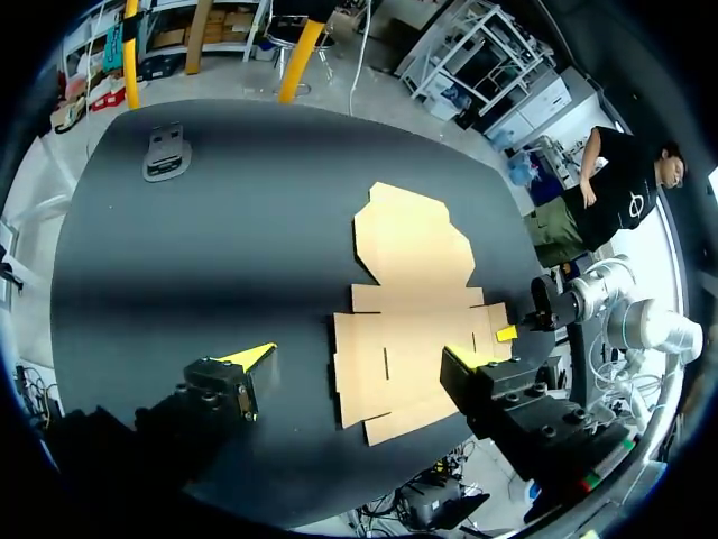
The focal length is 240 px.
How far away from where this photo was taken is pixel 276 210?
11.63 inches

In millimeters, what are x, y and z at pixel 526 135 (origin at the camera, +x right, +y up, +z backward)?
(3057, 2365, -3100)

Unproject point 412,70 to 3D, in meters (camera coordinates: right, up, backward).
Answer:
(0.685, 2.586, -2.337)

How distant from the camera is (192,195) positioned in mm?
245

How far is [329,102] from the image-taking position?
1665 millimetres

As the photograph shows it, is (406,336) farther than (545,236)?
No

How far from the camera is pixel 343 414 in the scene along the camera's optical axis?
23.8 centimetres

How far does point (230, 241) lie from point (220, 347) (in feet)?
0.406

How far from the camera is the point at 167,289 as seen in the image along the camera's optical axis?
19.9cm

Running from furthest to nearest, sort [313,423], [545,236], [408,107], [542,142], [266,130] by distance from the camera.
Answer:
[542,142]
[408,107]
[545,236]
[266,130]
[313,423]

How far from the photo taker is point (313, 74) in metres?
1.760

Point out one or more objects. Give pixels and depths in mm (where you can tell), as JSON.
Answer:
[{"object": "box", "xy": [415, 304], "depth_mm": 343}, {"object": "grey metal phone stand", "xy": [166, 152]}]

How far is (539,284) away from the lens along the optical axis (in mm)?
372

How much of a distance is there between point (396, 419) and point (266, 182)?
0.372 metres

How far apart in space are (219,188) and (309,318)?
0.690 feet

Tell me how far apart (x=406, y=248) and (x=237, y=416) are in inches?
13.46

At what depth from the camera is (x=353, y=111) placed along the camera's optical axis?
1758 mm

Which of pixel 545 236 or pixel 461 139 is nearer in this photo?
pixel 545 236
